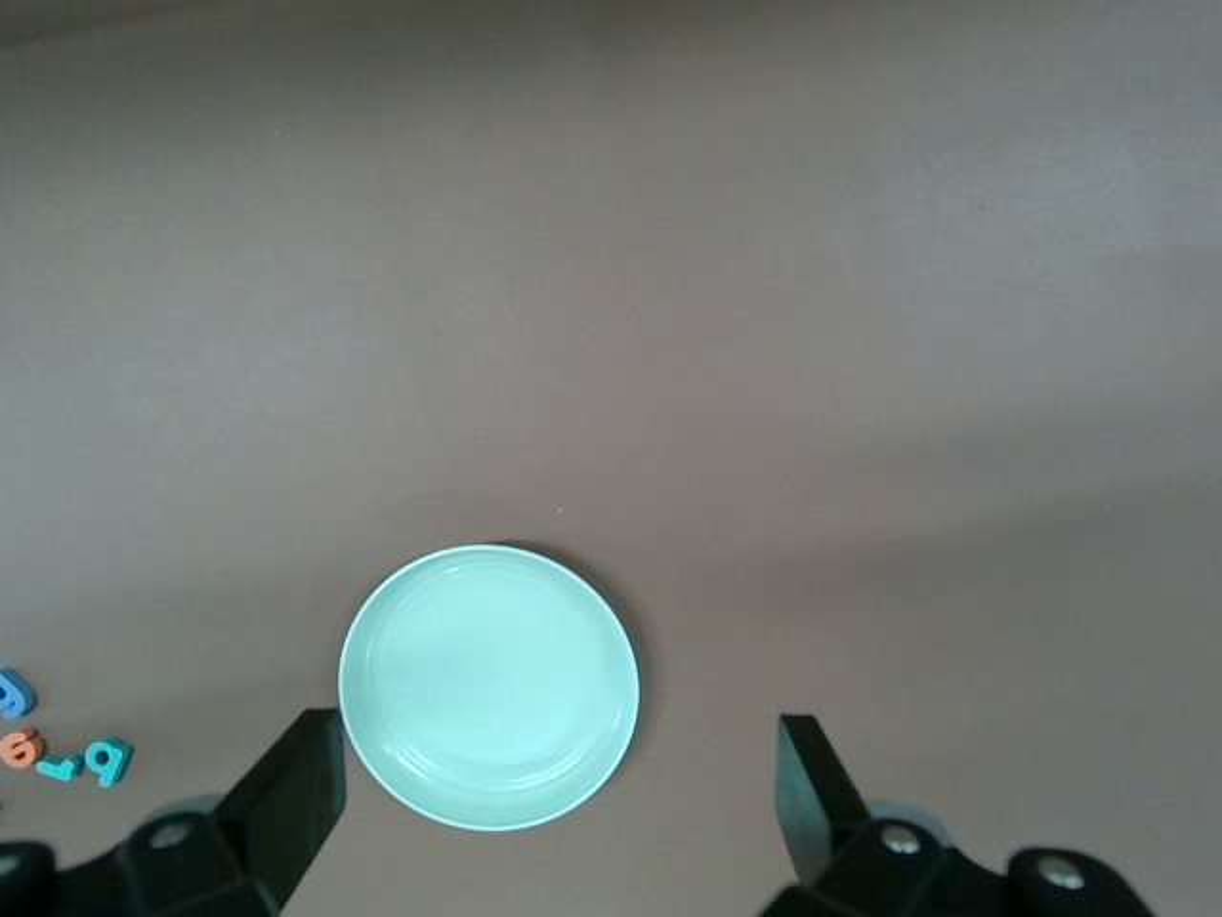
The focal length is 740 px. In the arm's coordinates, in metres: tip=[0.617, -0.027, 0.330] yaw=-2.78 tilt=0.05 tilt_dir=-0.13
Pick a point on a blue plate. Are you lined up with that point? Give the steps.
Blue plate: pixel (489, 688)
Spot straight below the gripper: (616, 505)
Offset right in the picture ≈ -0.090 m
Offset up in the picture ≈ -0.127 m
Picture right, in the arm's axes = (cos(yaw), sin(yaw)) = (cos(-2.78), sin(-2.78)) = (-0.935, -0.354)
Picture up, in the arm's axes = (-sin(yaw), cos(yaw)) = (0.354, -0.935)
Move = offset right × picture right + offset up × picture up = -0.090 × (-0.935, -0.354) + (-0.127) × (0.354, -0.935) = (0.039, 0.151) m
New position = tip + move = (0.617, -0.027) + (0.039, 0.151) = (0.656, 0.124) m
Length of the move = √(0.039² + 0.151²) = 0.156 m
Lined up (within 0.02 m)? 0.156 ≥ 0.02, so no
